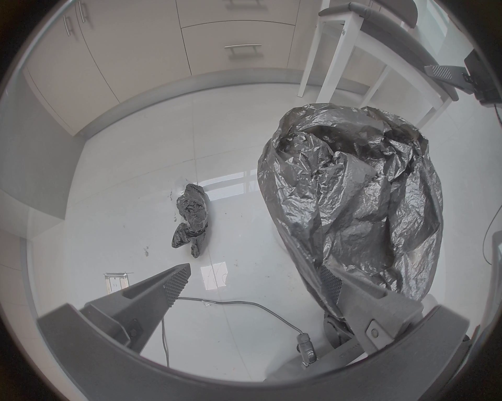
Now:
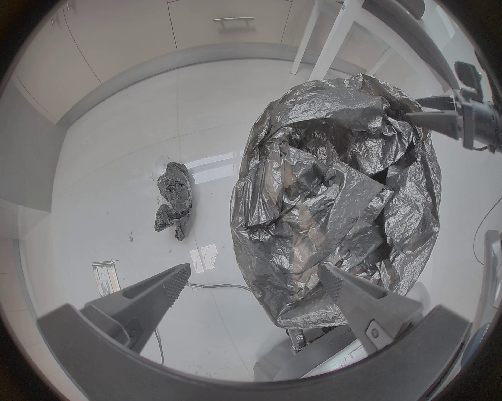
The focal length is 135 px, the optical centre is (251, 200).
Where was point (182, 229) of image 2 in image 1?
[198, 247]
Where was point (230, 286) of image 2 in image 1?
[242, 303]
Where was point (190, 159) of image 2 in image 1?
[205, 178]
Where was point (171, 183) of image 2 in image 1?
[189, 203]
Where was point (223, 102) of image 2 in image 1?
[235, 127]
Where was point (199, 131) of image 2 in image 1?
[214, 154]
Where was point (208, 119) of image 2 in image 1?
[222, 143]
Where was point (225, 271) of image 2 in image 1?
[237, 289]
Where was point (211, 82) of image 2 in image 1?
[224, 107]
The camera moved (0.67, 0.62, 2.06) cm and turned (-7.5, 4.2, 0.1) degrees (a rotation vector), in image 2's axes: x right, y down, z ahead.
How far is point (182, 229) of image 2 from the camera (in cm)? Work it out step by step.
Same point in image 1: (198, 247)
Lens distortion: too large to triangulate
Estimated depth ≈ 27.9 cm
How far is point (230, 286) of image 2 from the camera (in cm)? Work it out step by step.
Same point in image 1: (242, 303)
Lens distortion: too large to triangulate
Estimated depth ≈ 29.5 cm
